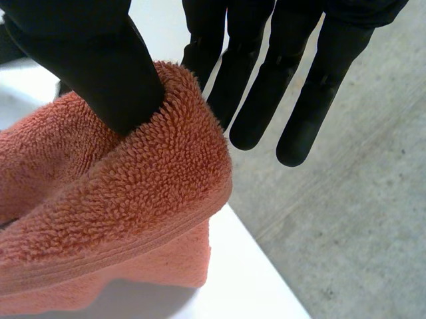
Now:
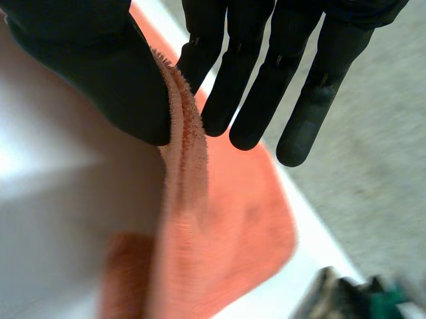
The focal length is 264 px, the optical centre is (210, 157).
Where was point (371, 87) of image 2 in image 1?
[406, 260]
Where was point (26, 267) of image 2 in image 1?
out of view
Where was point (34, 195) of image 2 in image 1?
out of view
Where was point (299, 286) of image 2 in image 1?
out of view
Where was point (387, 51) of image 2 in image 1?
[413, 228]
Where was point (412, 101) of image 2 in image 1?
out of view
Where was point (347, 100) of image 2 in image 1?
[385, 271]
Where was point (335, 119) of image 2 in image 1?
[378, 290]
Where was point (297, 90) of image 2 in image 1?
[334, 257]
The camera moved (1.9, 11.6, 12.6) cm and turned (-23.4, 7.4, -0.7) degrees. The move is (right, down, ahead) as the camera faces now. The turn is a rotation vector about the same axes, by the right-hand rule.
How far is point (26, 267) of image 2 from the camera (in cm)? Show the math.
Match in image 1: out of view, so can't triangulate
Depth by eye ≈ 13.8 cm
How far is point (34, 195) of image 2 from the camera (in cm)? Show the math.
Match in image 1: out of view, so can't triangulate
Depth by eye ≈ 16.2 cm
